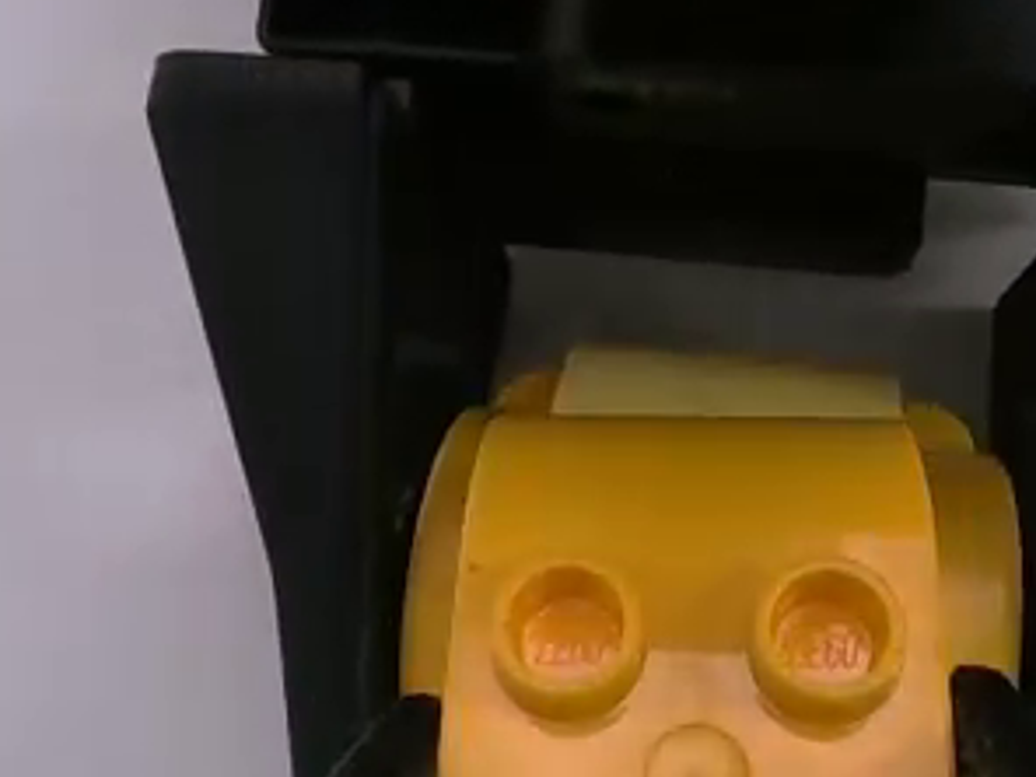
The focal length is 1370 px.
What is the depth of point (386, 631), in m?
0.12
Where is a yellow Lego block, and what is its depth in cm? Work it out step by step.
Location: (677, 635)
Edge pixels: (446, 724), (946, 724)
Apparent span = 946 - 446 = 500 px
Physical span ≈ 3.2 cm
Distance = focal length · physical span / apparent span = 1370 · 3.2 / 500 = 8.8 cm
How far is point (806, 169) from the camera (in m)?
0.16
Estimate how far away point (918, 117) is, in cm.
11.7
